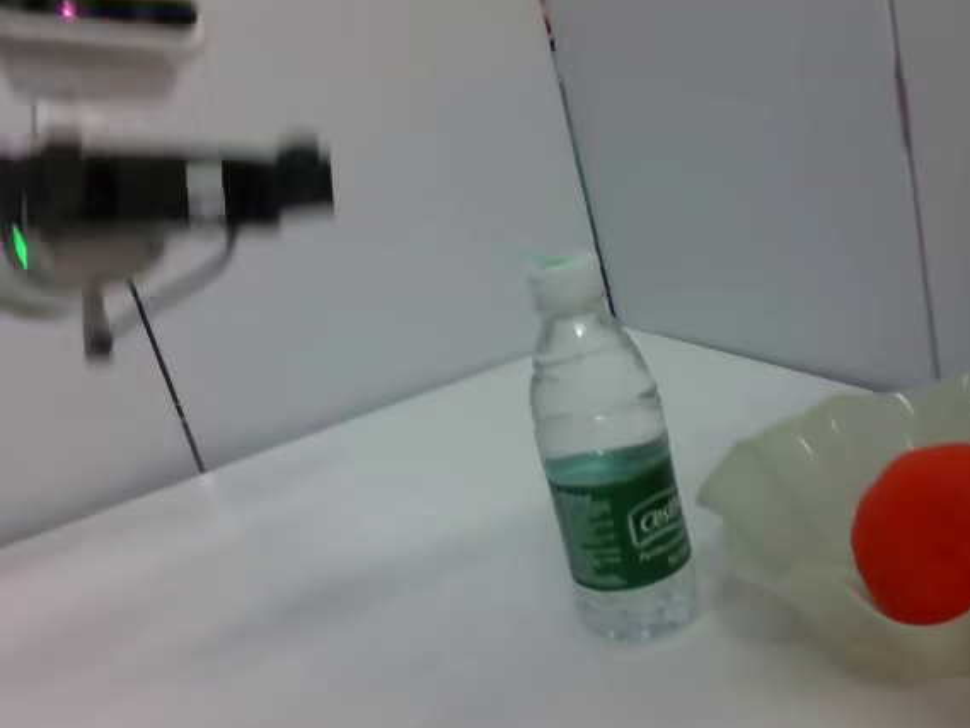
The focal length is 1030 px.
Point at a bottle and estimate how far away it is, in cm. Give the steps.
Position in the image: (600, 425)
Edge pixels: (566, 256), (643, 640)
Apparent span = √((643 - 566)² + (640 - 256)²) = 392 px
True span ≈ 18.2 cm
Depth = focal length · true span / apparent span = 1030 · 18.2 / 392 = 47.8 cm
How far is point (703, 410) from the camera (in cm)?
74.5
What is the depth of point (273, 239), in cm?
87.7
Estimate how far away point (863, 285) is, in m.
0.678
